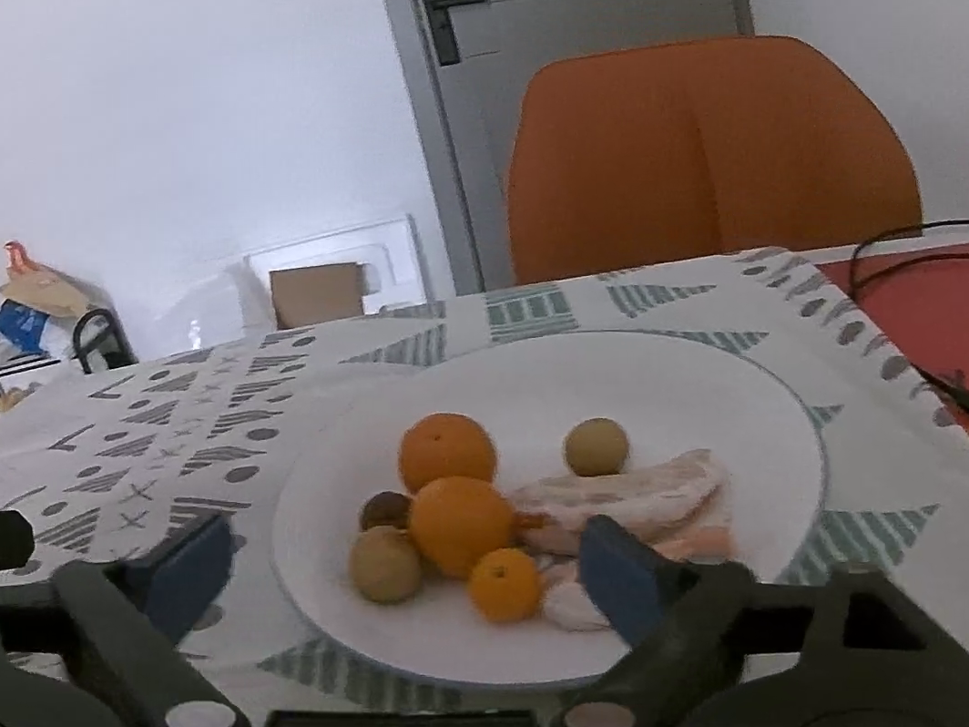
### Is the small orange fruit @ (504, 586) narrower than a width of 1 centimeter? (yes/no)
no

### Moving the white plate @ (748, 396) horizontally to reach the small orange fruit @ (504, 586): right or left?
left

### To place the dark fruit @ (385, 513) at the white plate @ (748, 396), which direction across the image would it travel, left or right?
right

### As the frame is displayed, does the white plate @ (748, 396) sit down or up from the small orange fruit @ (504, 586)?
up

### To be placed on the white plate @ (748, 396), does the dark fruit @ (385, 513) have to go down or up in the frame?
up

